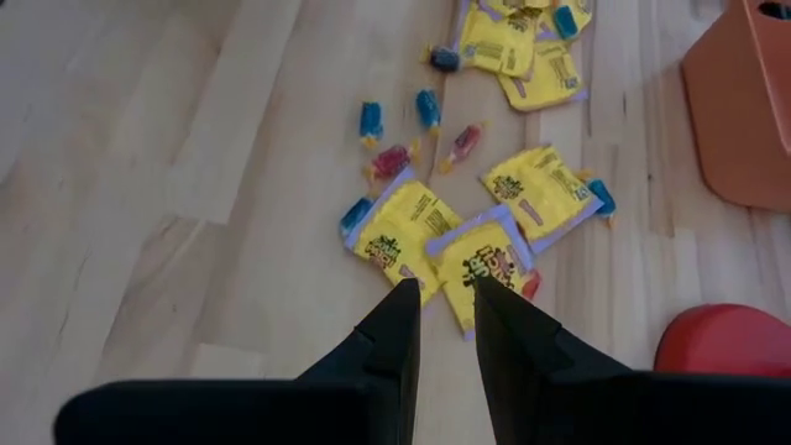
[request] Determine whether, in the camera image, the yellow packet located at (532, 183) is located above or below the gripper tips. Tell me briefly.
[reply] The yellow packet located at (532, 183) appears above the gripper tips in the camera image.
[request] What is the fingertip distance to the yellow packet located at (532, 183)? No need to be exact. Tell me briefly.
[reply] Estimated at 248 mm.
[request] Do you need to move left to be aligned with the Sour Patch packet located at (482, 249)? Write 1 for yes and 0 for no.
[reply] 0
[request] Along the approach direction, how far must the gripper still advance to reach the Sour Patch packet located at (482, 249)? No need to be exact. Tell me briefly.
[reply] 176 mm forward.
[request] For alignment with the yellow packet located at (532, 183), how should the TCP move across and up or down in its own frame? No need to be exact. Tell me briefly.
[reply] The gripper should go 98 mm right and 28 mm down.
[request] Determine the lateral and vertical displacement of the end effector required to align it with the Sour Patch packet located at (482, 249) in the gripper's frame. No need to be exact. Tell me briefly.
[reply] It's 51 mm right and 65 mm down.
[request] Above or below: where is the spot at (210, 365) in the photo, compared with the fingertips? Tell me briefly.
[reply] The spot at (210, 365) appears below the fingertips in the photo.
